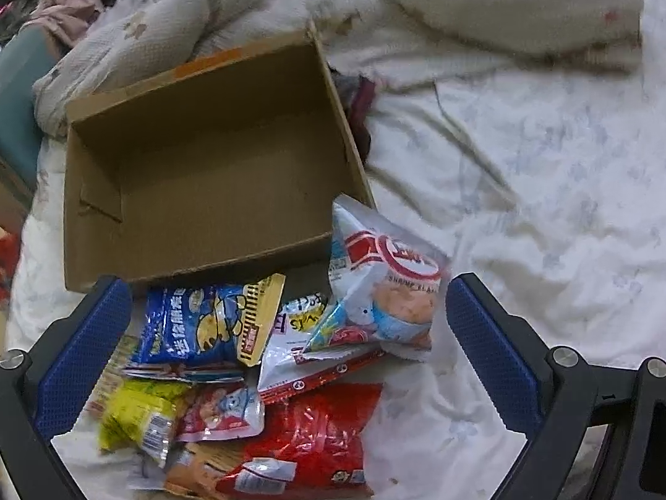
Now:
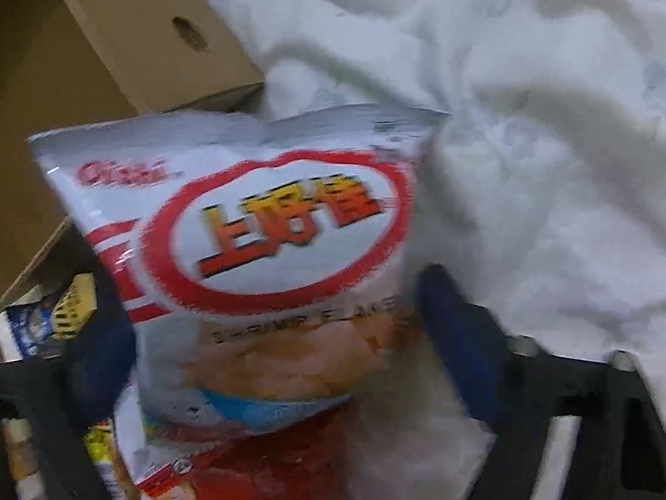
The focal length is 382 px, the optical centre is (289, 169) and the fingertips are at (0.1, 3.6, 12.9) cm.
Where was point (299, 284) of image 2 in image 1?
[416, 272]
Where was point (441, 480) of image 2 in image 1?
[426, 456]
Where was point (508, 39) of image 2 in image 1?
[490, 243]
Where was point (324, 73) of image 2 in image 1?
[415, 239]
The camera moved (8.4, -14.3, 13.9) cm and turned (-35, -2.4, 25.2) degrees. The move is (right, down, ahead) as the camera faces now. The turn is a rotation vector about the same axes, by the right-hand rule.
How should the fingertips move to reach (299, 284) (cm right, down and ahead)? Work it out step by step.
Same point in image 1: (416, 272)
Lens distortion: small
Corrected for the turn = (416, 272) rotated by (35, 2.4, -25.2) degrees = (424, -38)
Disparity in y = -38 - 284 = -322 px
Pixels from centre = -38 - 169 = -207 px
Depth = (focal length · move down - pixels from centre · move ahead) / disparity = (382 · (-14.3) - (-207) · 13.9) / (-322) = (-5462.6 - (-2877.3)) / (-322) = -2585.3 / (-322) = 8.0 cm
Right of the camera = (x - centre x) · depth / focal length = (299 - 289) · 8.0 / 382 = 0.2 cm
Down from the camera = (y - centre y) · depth / focal length = (284 - 169) · 8.0 / 382 = 2.4 cm
From the fingertips = (right, down, depth) - fingertips = (0.2, 2.4, 8.0) - (0.1, 3.6, 12.9) = (0.1, -1.2, -4.9) cm
Would closing now pinch that exact spot? no
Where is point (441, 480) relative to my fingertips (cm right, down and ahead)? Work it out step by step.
Same point in image 1: (426, 456)
Lens distortion: too large to triangulate
Depth ≈ 11.9 cm
Right of the camera ≈ 6.9 cm
Down from the camera ≈ 14.1 cm
From the fingertips = (right, down, depth) - fingertips = (6.9, 14.1, 11.9) - (0.1, 3.6, 12.9) = (6.8, 10.5, -1.0) cm
Would closing now pinch that exact spot? no
